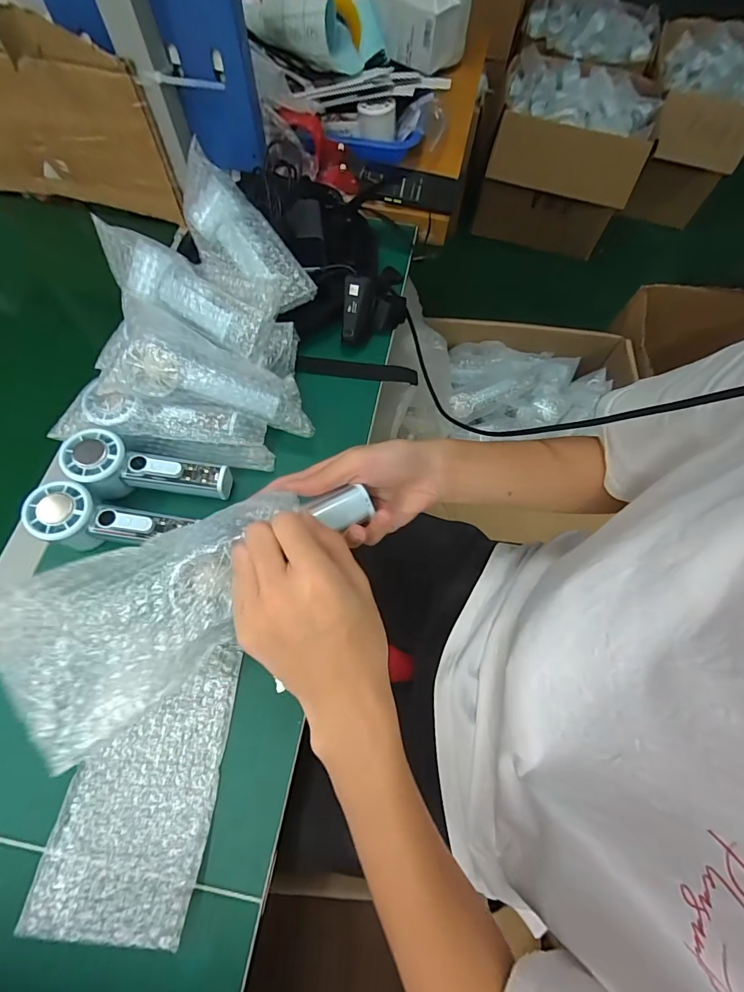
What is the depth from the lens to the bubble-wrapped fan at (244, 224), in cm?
47.5
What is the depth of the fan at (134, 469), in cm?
43.6
